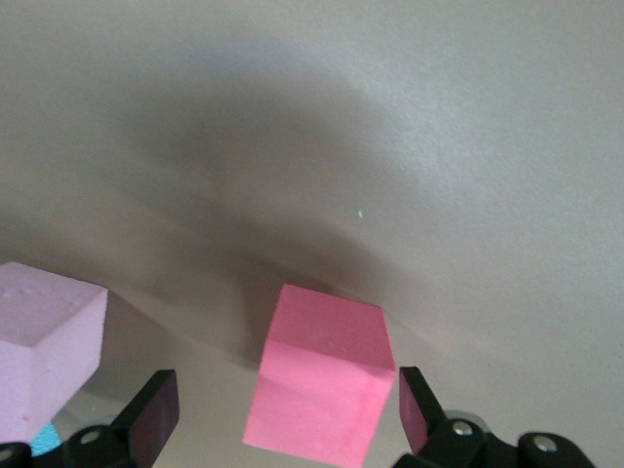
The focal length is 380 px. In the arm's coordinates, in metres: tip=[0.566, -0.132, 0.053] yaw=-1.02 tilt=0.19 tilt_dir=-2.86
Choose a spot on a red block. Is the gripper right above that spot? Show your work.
Red block: pixel (323, 385)
Spot straight below the gripper: (289, 370)
Offset right in the image ≈ 0.014 m
Offset up in the image ≈ -0.008 m
Image right, in the arm's axes = (cos(yaw), sin(yaw)) = (cos(-1.02), sin(-1.02)) = (0.523, -0.852)
Image up, in the arm's axes = (-sin(yaw), cos(yaw)) = (0.852, 0.523)
Move = offset right · image right + offset up · image up = 0.014 · (0.523, -0.852) + (-0.008) · (0.852, 0.523) = (0.001, -0.016) m
Goal = tip + move = (0.566, -0.132) + (0.001, -0.016) = (0.567, -0.148) m
Distance to move = √(0.001² + (-0.016)²) = 0.016 m
Lined up (within 0.02 m)? 0.016 < 0.02, so yes
